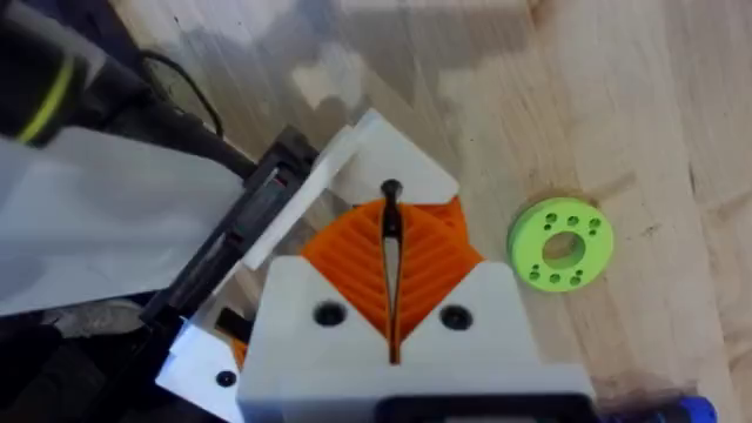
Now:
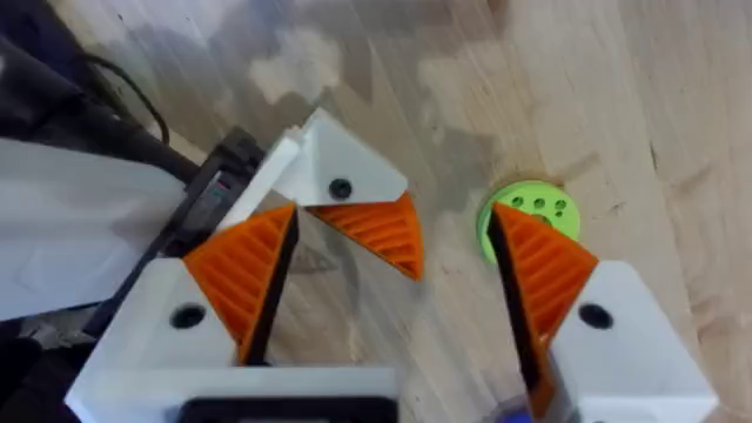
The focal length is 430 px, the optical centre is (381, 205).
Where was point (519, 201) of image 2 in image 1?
[553, 217]
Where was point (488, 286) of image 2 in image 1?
hidden
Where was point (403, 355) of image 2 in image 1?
hidden
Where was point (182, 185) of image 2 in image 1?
[240, 180]
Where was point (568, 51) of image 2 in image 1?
[610, 69]
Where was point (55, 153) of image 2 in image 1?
[133, 144]
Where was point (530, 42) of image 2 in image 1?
[573, 60]
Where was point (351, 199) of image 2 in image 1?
[402, 199]
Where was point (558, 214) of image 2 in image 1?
[592, 232]
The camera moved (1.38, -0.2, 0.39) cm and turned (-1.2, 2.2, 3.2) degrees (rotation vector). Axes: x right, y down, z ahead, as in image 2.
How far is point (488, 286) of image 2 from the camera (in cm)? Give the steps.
In image 1: hidden, so can't triangulate
Estimated depth ≈ 41.5 cm
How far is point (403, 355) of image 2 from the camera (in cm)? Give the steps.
In image 1: hidden, so can't triangulate
Estimated depth ≈ 44.0 cm
